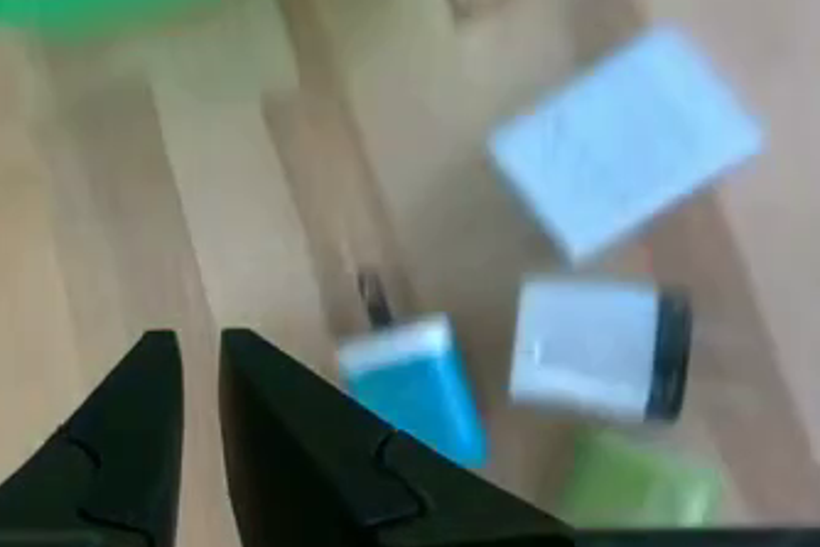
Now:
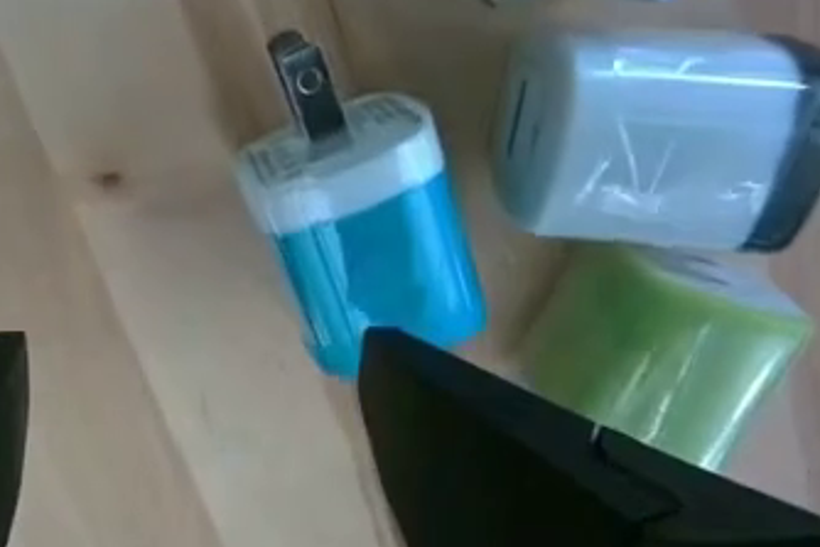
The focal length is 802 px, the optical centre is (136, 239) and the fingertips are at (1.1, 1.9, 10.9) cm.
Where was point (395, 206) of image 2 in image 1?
[423, 367]
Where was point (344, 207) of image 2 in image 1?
[388, 362]
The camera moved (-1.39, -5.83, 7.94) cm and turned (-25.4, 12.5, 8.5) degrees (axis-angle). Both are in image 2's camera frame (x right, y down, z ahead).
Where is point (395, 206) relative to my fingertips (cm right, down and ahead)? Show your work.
In image 1: (423, 367)
Lens distortion: small
With the camera's turn undone = (423, 367) rotated by (25.4, -12.5, -8.5) degrees = (231, -25)
Shift in y = -25 - 206 = -231 px
Pixels from centre = -25 - 239 = -264 px
Depth = (focal length * move down - pixels from centre * move ahead) / shift = (802 * (-5.83) - (-264) * 7.94) / (-231) = (-4675.66 - (-2096.16)) / (-231) = -2579.5 / (-231) = 11.2 cm
Right of the camera = (x - centre x) * depth / focal length = (395 - 136) * 11.2 / 802 = 3.6 cm
Down from the camera = (y - centre y) * depth / focal length = (206 - 239) * 11.2 / 802 = -0.5 cm
Offset = (right, down, depth) - fingertips = (3.6, -0.5, 11.2) - (1.1, 1.9, 10.9) = (2.5, -2.4, 0.3) cm
Is that point where the fingertips would close? no
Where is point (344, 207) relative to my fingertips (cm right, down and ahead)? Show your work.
In image 1: (388, 362)
Lens distortion: small
With the camera's turn undone = (388, 362) rotated by (25.4, -12.5, -8.5) degrees = (198, -25)
Shift in y = -25 - 207 = -232 px
Pixels from centre = -25 - 239 = -264 px
Depth = (focal length * move down - pixels from centre * move ahead) / shift = (802 * (-5.83) - (-264) * 7.94) / (-232) = (-4675.66 - (-2096.16)) / (-232) = -2579.5 / (-232) = 11.1 cm
Right of the camera = (x - centre x) * depth / focal length = (344 - 136) * 11.1 / 802 = 2.9 cm
Down from the camera = (y - centre y) * depth / focal length = (207 - 239) * 11.1 / 802 = -0.4 cm
Offset = (right, down, depth) - fingertips = (2.9, -0.4, 11.1) - (1.1, 1.9, 10.9) = (1.8, -2.3, 0.2) cm
Is that point where the fingertips would close? no
